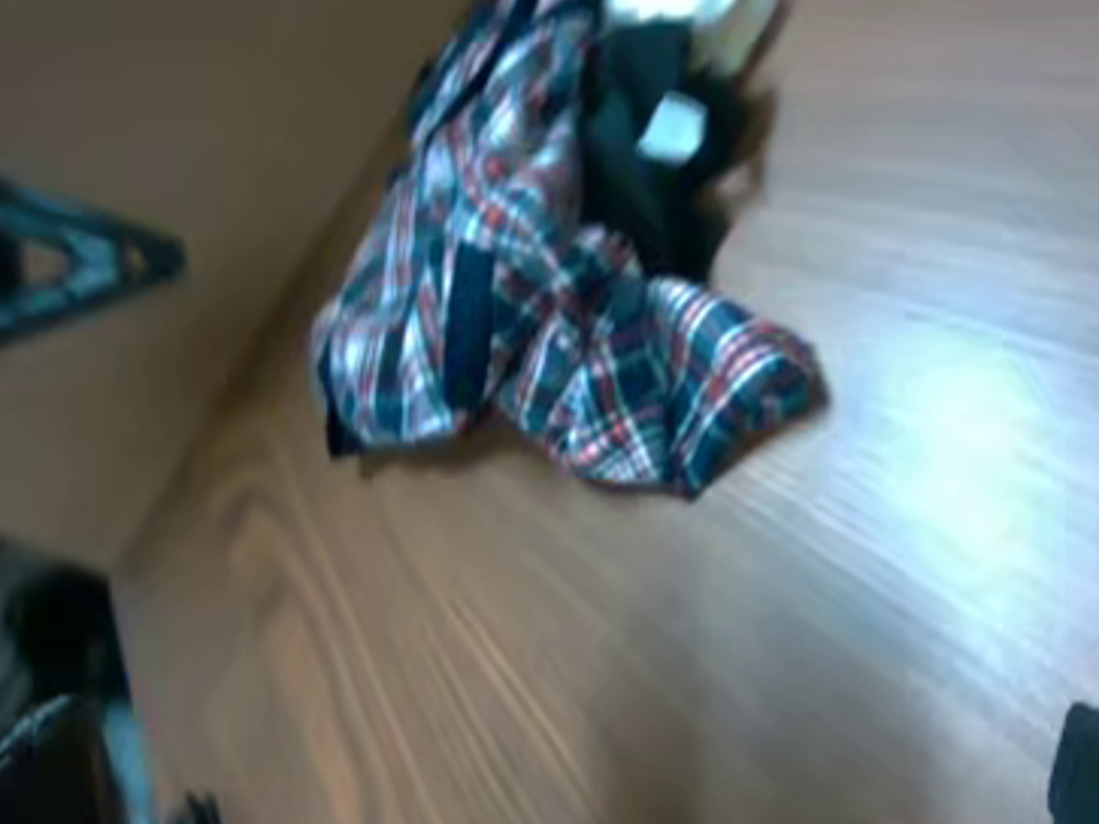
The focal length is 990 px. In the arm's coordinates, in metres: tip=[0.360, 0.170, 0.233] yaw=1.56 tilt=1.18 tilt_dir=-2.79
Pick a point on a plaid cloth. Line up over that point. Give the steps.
Plaid cloth: pixel (498, 313)
Spot straight below the gripper: below the picture
Offset right in the picture ≈ -0.219 m
Offset up in the picture ≈ 0.285 m
Picture right, in the arm's axes = (cos(yaw), sin(yaw)) = (cos(1.56), sin(1.56)) = (0.011, 1.000)
Picture up, in the arm's axes = (-sin(yaw), cos(yaw)) = (-1.000, 0.011)
Move = offset right × picture right + offset up × picture up = -0.219 × (0.011, 1.000) + 0.285 × (-1.000, 0.011) = (-0.287, -0.216) m
Target = tip + move = (0.360, 0.170) + (-0.287, -0.216) = (0.073, -0.046) m
Length of the move = √((-0.287)² + (-0.216)²) = 0.359 m
Lined up before moving (within 0.02 m)? 0.359 ≥ 0.02, so no
